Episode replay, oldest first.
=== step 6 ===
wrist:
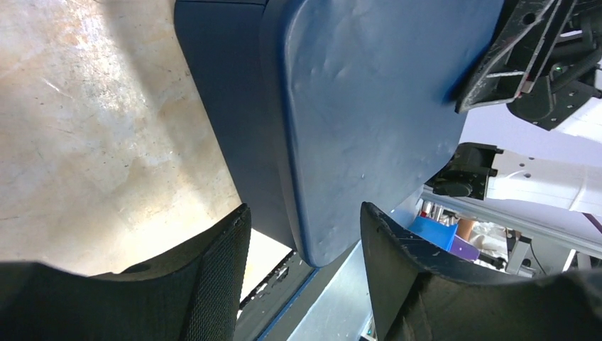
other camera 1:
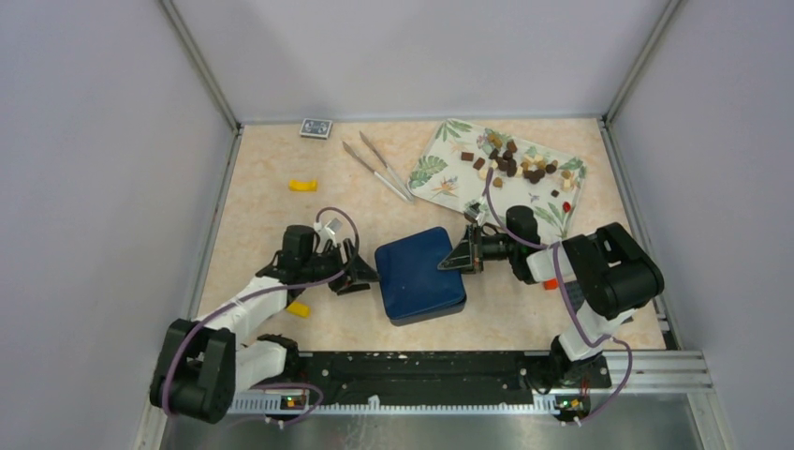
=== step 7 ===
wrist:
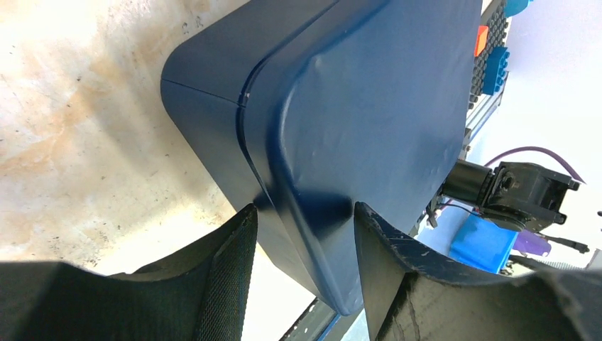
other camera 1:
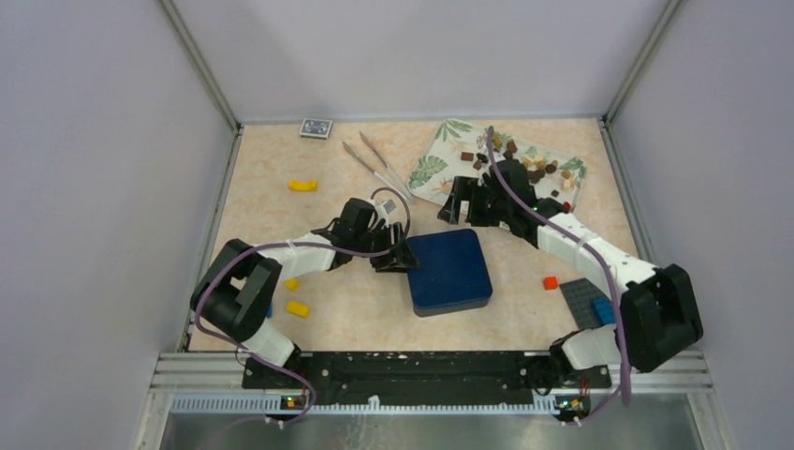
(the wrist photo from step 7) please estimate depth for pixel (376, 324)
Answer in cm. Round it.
Roughly 10 cm from the viewpoint.
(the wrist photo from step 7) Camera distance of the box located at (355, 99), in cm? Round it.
11 cm.
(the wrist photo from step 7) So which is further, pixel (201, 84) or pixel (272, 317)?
My answer is pixel (272, 317).
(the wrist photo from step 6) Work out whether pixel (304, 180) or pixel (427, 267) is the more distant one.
Looks like pixel (304, 180).
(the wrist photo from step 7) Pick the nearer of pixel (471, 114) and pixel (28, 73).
Pixel (28, 73).
